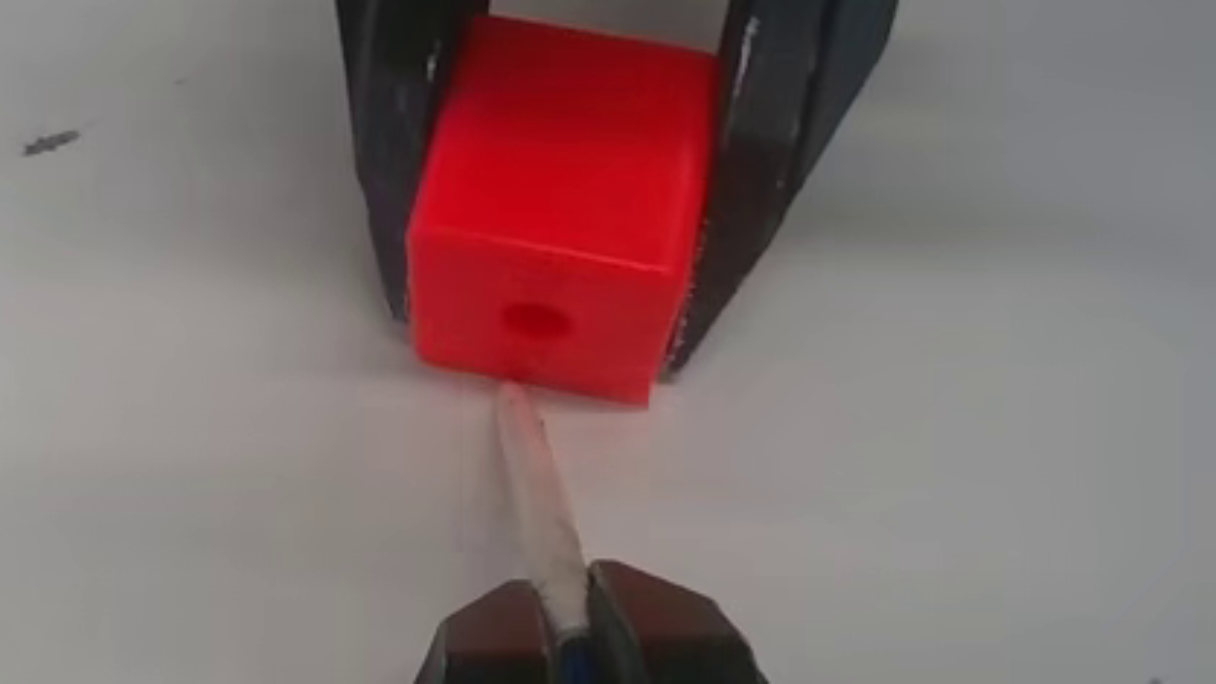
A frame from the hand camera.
Input: Width of the small red plastic cube block at <557, 222> greater than 2 inches?
Output: no
Input: Distance of the small red plastic cube block at <557, 222> from the lens?
Output: 4.5 inches
